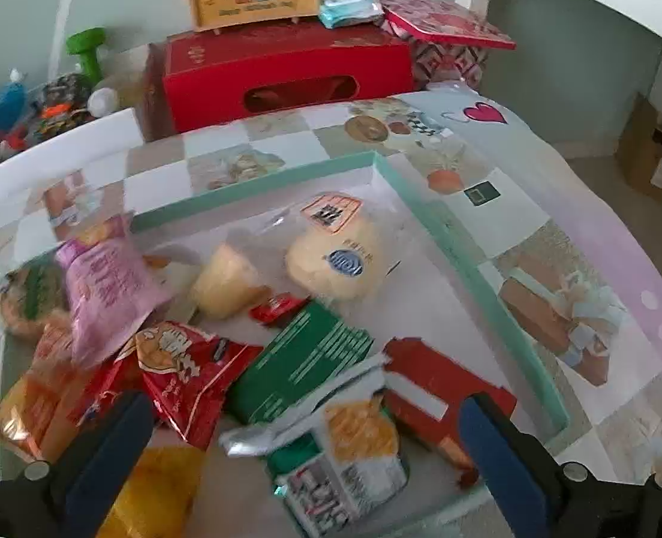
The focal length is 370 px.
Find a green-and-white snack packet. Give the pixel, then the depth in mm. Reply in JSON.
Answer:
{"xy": [345, 468], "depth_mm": 126}

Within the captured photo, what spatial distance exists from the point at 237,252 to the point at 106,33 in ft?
1.924

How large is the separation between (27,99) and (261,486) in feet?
2.314

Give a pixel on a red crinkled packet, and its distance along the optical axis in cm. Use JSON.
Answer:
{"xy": [189, 376], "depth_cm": 14.8}

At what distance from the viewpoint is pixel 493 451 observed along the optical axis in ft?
0.266

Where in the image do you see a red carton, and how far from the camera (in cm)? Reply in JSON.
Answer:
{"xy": [440, 399], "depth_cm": 15.6}

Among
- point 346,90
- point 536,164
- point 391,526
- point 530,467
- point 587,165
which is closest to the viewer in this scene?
point 530,467

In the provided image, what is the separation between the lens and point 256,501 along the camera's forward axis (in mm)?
149

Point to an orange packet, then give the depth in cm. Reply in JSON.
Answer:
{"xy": [38, 407], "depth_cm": 12.9}

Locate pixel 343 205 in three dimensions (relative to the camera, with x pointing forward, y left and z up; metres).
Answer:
(0.203, -0.007, 0.035)

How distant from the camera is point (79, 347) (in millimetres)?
151

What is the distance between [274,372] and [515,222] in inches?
7.84

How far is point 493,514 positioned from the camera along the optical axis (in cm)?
14.1

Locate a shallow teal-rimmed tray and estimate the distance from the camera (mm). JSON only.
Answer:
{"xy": [471, 291], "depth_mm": 208}

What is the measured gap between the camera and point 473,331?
20.6cm

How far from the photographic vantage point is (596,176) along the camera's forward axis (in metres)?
1.111

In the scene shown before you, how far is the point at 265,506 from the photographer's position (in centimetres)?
14.7

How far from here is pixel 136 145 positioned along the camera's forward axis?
1.164 ft

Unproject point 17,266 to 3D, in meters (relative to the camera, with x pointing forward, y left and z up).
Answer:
(0.238, 0.273, 0.006)

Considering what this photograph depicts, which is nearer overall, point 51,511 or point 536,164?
point 51,511

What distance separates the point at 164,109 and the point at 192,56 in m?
0.083

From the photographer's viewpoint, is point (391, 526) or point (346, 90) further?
point (346, 90)

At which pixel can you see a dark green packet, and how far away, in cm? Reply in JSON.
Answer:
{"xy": [303, 366], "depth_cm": 16.7}
